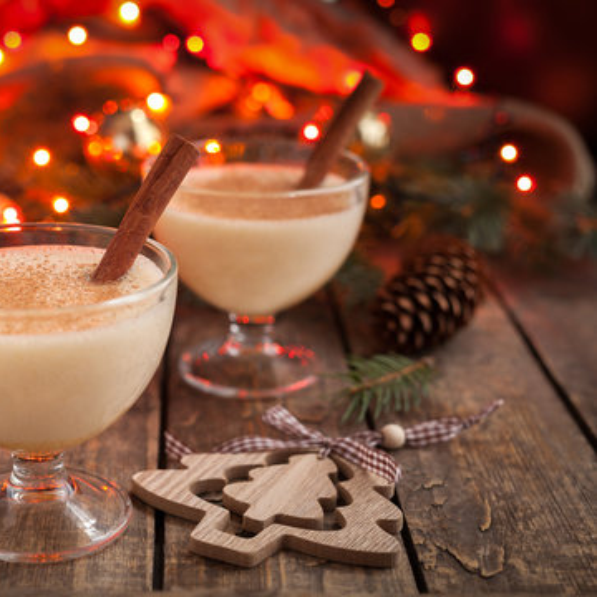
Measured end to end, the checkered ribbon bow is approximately 4.9 in.
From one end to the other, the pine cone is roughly 2.2 in.
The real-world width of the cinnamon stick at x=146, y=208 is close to 0.4 in.
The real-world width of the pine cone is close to 1.4 in.
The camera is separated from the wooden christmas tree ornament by 20.2 in.
